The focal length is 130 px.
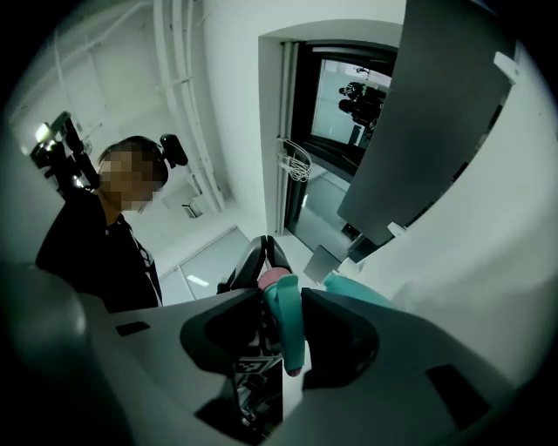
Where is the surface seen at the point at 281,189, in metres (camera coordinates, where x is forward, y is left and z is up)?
(1.392, -0.014, 0.367)

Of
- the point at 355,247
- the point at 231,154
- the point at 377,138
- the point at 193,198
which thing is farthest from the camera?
the point at 193,198

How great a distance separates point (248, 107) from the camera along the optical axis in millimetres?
777

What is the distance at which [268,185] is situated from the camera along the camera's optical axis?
4.258 feet

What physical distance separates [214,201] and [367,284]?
95.24 inches

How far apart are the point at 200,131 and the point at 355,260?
270.8 centimetres

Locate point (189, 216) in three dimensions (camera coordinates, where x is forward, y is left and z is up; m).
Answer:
(2.269, 1.751, 0.137)

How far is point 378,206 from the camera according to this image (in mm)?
389

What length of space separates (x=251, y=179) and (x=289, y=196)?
19.31 inches

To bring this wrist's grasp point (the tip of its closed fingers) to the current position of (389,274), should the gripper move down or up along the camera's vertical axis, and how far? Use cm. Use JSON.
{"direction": "down", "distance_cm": 8.1}

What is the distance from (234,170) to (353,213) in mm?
1631

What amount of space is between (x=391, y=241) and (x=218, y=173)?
9.248ft

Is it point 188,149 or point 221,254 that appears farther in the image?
point 221,254

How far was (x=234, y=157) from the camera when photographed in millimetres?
1435

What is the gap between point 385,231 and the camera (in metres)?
0.416

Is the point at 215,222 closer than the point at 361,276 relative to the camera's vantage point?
No

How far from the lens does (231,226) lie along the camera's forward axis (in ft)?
7.210

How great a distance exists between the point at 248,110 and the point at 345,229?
179.1cm

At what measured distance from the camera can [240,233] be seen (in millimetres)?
2139

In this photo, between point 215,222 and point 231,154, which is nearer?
point 231,154

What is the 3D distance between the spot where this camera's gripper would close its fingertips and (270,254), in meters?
0.050

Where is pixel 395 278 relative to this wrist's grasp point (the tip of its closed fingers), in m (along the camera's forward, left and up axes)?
(0.129, -0.276, -0.075)

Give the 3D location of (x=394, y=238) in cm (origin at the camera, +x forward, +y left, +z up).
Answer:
(40.5, -43.4, -5.6)

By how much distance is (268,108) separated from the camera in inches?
29.25

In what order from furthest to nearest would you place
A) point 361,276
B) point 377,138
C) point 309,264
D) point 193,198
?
point 193,198, point 309,264, point 361,276, point 377,138

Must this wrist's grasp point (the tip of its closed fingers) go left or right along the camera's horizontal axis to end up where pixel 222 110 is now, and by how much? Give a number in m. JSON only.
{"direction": "left", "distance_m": 0.582}

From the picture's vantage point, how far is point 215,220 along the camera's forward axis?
227.5 cm
